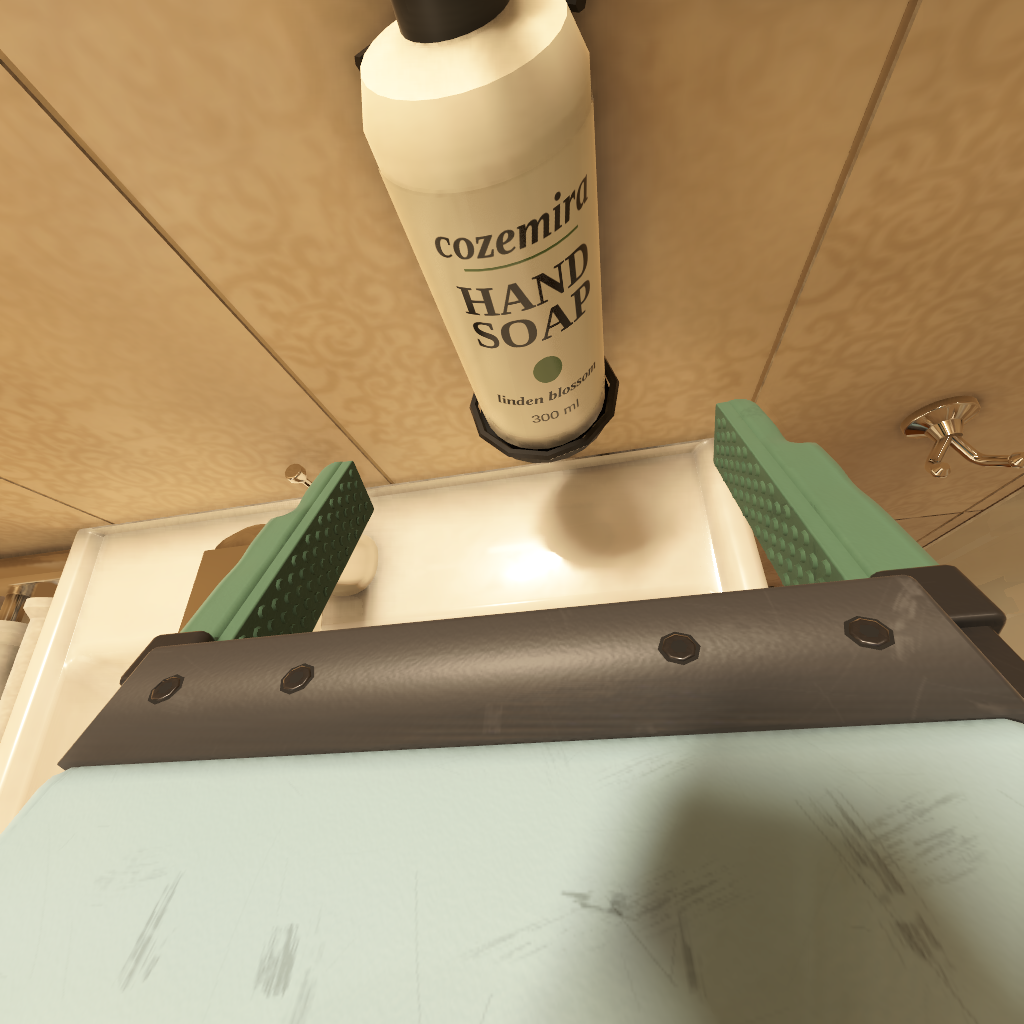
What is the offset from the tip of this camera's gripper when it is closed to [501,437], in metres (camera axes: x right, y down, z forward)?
(-0.011, -0.023, 0.103)

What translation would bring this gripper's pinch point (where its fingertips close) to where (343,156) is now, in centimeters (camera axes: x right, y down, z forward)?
(-7.3, -12.6, 4.1)

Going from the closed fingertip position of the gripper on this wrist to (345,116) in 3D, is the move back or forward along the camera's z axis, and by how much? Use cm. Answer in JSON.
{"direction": "forward", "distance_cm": 2.9}

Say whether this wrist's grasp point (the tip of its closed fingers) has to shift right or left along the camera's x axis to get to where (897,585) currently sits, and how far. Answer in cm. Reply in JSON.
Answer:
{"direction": "right", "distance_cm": 4.2}

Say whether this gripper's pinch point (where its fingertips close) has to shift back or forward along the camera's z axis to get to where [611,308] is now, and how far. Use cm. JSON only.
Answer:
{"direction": "forward", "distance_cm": 11.7}

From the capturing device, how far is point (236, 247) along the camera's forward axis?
226 millimetres

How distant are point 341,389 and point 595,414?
0.575 feet

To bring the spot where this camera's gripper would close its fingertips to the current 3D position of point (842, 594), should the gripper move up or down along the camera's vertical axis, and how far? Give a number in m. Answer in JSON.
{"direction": "down", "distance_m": 0.026}

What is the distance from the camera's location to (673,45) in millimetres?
167

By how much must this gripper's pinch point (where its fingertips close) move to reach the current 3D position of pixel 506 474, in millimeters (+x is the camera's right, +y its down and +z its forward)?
(-10, -17, 274)

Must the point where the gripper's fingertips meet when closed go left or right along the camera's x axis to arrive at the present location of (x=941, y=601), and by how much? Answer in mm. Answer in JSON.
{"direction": "right", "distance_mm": 56}

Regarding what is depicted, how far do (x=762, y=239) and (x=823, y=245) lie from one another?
0.033 metres

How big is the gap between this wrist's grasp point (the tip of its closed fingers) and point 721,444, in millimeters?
56

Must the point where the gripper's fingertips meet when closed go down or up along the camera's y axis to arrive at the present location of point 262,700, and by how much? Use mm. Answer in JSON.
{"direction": "down", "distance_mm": 41}

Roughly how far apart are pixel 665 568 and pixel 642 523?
0.134ft

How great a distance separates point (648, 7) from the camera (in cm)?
15.7

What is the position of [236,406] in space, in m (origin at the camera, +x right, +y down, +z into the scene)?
(-0.189, -0.072, 0.330)

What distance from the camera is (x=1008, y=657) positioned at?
6.2cm

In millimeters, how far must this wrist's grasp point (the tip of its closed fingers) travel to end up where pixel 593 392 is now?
92

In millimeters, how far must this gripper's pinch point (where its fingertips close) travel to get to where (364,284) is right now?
161
